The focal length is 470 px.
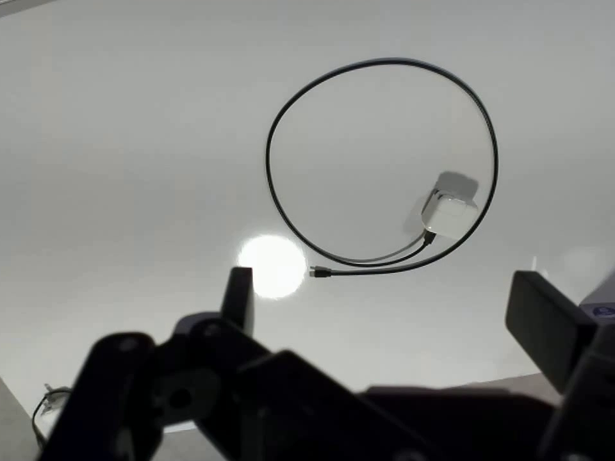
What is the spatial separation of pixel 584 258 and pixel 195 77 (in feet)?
1.625

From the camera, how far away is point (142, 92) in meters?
0.475

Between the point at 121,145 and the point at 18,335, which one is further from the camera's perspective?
the point at 18,335

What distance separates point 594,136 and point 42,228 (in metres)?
0.626

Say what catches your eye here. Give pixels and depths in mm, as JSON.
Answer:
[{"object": "board", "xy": [113, 159], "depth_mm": 511}, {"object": "charger", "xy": [451, 214], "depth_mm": 511}]

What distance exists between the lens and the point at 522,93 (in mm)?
478

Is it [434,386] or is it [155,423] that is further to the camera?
[434,386]

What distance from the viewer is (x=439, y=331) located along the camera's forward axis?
0.632 metres

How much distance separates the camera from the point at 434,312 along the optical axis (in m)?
0.616

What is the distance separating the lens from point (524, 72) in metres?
0.468

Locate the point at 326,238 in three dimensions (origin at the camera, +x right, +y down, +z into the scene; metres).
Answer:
(0.022, 0.010, 0.561)

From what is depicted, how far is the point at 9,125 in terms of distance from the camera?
492mm

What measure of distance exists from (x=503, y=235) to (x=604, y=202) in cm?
11.3

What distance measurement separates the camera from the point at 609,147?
0.506 metres

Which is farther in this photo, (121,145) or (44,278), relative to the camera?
(44,278)

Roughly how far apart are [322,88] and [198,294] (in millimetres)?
302

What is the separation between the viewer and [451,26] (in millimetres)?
447

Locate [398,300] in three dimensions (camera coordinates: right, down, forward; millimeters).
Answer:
(117, 90, 606)
